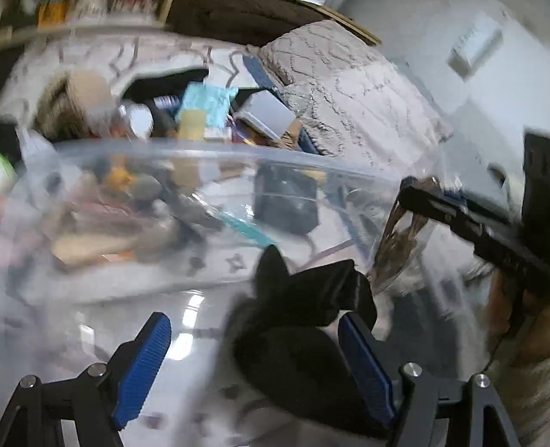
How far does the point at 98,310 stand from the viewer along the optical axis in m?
0.239

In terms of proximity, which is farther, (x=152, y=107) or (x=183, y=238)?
(x=152, y=107)

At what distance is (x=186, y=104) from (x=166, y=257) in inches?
11.71

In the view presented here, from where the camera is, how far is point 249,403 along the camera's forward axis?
259mm

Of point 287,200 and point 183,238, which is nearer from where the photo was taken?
point 183,238

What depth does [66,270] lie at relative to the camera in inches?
9.38

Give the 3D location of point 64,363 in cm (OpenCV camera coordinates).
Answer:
(-22.3, 14.6, 18.3)

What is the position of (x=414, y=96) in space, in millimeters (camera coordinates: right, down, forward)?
(429, -392, 654)

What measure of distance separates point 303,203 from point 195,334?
26.5 centimetres

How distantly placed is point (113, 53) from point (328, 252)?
722 mm

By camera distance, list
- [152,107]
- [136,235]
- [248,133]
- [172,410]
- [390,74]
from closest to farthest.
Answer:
1. [172,410]
2. [136,235]
3. [152,107]
4. [248,133]
5. [390,74]

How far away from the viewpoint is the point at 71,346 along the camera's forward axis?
198 mm

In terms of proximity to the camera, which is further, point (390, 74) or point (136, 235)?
point (390, 74)

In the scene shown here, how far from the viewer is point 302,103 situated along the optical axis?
641mm

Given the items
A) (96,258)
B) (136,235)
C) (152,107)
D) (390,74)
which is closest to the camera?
(96,258)

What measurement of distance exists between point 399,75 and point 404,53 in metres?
0.584

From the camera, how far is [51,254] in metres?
0.237

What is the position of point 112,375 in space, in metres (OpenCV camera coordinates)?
(-0.054, 0.050, 0.065)

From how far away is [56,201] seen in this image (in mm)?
249

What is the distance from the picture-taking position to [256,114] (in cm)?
45.7

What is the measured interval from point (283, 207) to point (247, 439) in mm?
340

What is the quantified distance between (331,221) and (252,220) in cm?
15.5

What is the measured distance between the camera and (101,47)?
0.484 metres
